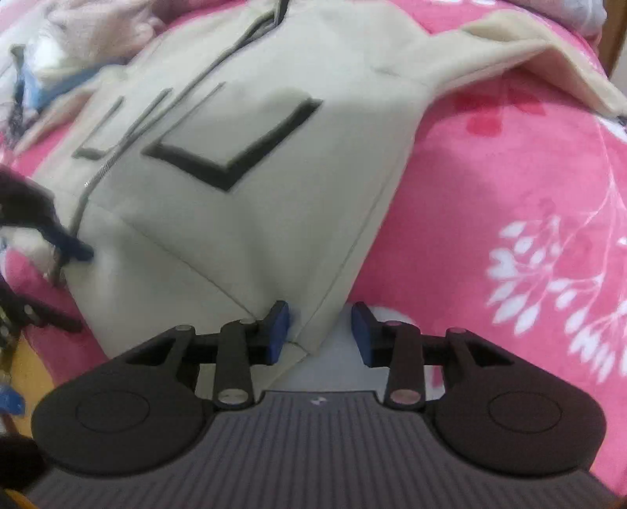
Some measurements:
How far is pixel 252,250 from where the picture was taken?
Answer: 14.9 cm
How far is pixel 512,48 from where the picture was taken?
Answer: 17.9 cm
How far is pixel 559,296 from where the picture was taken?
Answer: 15.0 cm
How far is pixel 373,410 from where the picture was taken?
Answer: 5.3 cm
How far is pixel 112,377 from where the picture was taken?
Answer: 5.3 cm
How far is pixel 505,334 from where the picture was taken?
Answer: 15.0 cm
